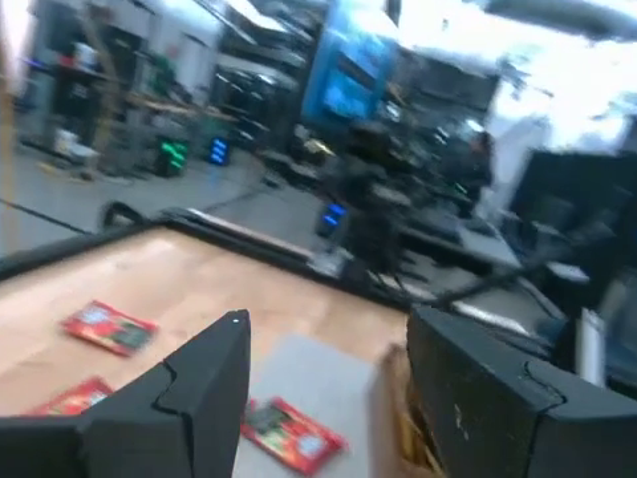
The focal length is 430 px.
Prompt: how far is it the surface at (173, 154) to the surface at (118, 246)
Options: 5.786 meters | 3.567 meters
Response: 3.567 meters

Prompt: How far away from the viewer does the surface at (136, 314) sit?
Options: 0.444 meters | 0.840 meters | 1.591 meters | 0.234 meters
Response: 0.444 meters

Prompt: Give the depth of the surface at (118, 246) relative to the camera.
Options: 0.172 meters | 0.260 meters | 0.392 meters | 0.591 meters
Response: 0.591 meters

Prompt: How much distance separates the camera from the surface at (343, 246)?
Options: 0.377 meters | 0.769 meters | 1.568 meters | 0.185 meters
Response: 0.769 meters

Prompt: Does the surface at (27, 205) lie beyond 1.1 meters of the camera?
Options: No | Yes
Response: Yes

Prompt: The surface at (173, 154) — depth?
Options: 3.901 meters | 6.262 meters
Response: 3.901 meters

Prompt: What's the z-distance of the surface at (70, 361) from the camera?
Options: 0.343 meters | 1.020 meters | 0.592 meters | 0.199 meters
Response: 0.343 meters

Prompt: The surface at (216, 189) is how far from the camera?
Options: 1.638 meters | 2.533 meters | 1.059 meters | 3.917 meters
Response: 3.917 meters

